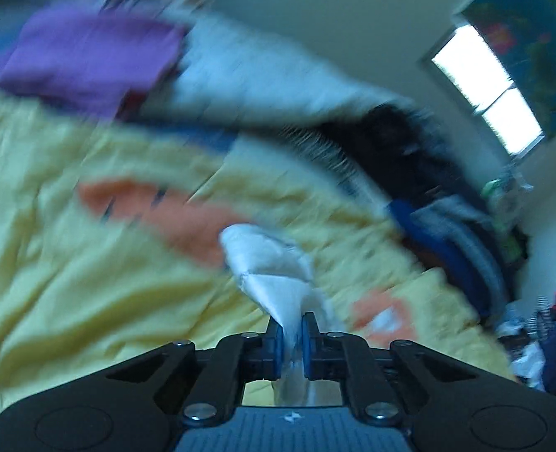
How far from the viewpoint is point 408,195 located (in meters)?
0.585

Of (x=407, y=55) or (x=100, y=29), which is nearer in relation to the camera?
(x=100, y=29)

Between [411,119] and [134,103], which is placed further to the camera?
[411,119]

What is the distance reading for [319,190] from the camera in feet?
1.448

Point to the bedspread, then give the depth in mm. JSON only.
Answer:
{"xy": [68, 268], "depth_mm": 172}

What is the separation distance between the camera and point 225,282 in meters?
0.250

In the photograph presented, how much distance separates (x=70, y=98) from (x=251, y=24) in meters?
1.430

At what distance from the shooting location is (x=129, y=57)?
0.361 metres

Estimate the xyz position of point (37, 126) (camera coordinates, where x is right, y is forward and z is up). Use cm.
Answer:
(-23.4, 22.3, 10.0)

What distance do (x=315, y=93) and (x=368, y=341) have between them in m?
0.512

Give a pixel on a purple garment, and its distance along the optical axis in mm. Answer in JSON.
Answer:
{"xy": [88, 57], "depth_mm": 323}

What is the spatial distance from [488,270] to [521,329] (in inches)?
12.50

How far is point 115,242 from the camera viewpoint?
210 mm

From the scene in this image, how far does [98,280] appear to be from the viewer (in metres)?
0.181

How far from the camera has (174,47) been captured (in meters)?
0.414

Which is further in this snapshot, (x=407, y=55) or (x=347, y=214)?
(x=407, y=55)

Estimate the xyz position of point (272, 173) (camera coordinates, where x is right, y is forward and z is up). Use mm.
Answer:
(-7, 396, 67)

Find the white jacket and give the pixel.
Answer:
[271, 273]

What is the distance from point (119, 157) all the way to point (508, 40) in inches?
81.86

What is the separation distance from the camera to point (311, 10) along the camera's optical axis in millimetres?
1330
